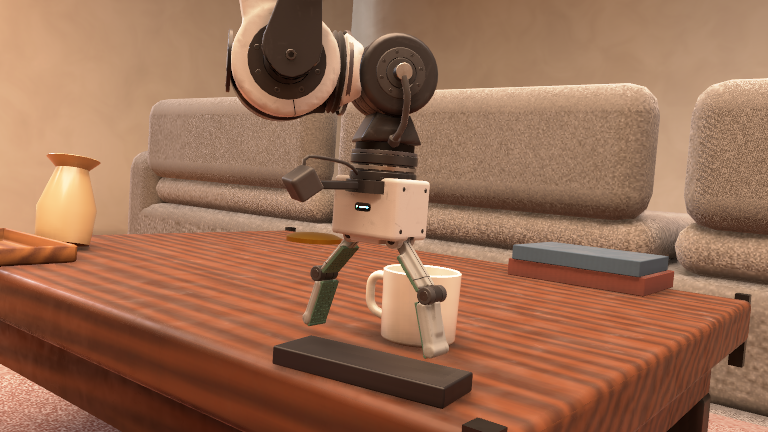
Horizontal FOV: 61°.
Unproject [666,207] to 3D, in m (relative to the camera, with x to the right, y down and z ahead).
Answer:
(2.546, -0.077, 5.845)

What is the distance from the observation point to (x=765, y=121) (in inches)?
74.11

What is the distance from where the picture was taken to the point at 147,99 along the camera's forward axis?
5.691 m

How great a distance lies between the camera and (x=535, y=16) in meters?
6.633

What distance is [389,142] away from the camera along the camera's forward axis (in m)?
0.580

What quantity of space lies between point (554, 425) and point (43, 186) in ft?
17.550

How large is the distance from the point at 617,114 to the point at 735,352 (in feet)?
3.550

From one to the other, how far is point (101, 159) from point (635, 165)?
458.1 centimetres

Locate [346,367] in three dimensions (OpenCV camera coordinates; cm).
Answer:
(-3.3, 13.3, 57.1)

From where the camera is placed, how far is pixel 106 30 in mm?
5348

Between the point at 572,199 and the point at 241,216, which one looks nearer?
the point at 572,199

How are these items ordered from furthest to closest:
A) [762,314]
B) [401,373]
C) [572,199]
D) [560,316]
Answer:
[572,199] > [762,314] > [560,316] > [401,373]

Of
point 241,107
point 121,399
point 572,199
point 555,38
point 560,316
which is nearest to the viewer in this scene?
point 121,399

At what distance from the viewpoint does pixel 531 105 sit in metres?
2.344

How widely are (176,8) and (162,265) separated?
527.4 centimetres

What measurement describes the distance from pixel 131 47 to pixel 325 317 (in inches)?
217.00

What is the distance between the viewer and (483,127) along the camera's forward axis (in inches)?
96.85

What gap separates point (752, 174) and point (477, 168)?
926mm

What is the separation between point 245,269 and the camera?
1.182 metres

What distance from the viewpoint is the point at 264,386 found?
61.7cm

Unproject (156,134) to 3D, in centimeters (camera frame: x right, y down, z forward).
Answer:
(-134.0, -48.0, 381.9)

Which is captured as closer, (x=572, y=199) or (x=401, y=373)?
(x=401, y=373)

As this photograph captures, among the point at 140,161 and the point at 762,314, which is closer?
the point at 762,314
